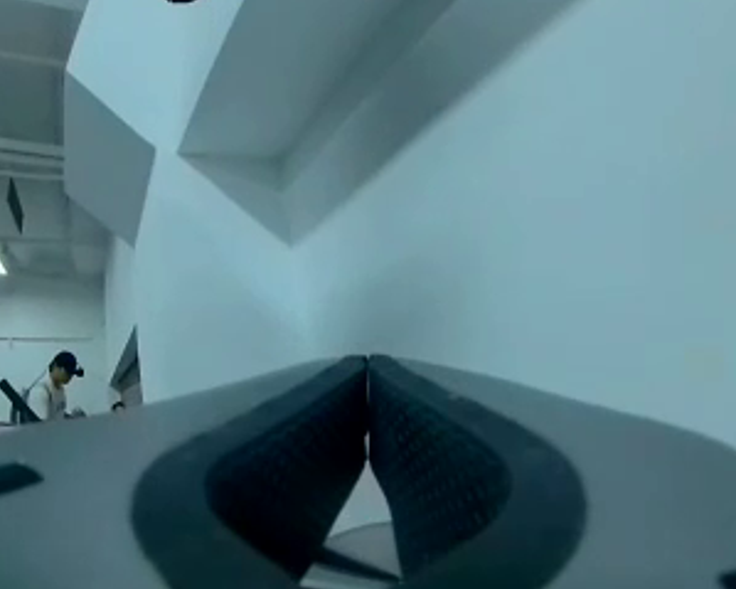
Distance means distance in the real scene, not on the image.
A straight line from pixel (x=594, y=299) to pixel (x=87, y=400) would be 201.1in long.
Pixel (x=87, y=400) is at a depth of 151.9in.
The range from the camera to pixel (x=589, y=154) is 8.4in.
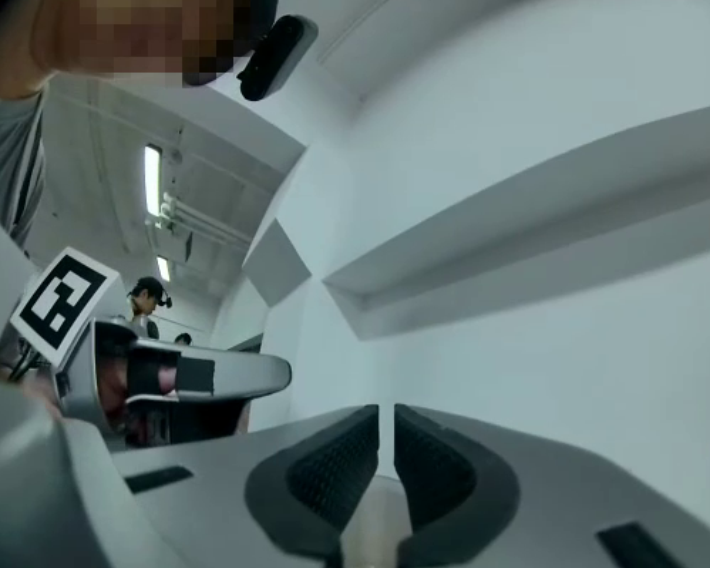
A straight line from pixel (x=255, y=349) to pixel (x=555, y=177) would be 69.3in long.
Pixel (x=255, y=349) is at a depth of 59.2in.
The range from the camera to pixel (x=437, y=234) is 15.5in.
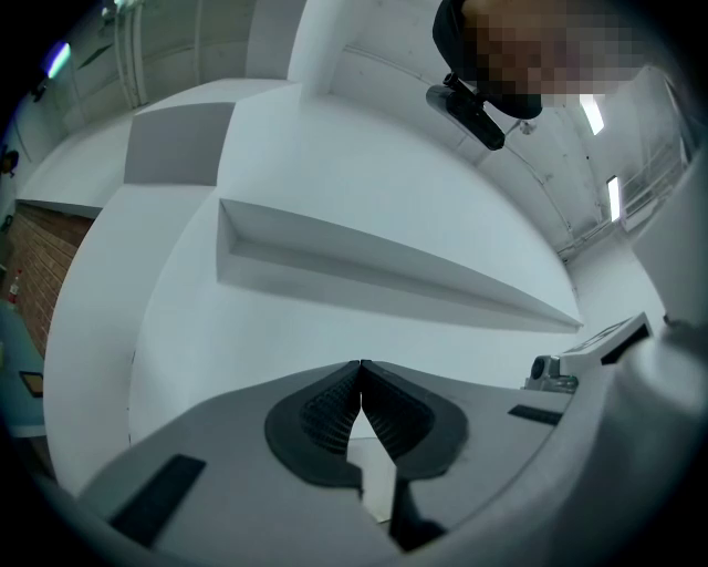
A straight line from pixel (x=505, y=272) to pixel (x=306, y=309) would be 30.3in long.
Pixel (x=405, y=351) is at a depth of 18.5in.
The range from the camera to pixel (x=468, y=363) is 20.8in.
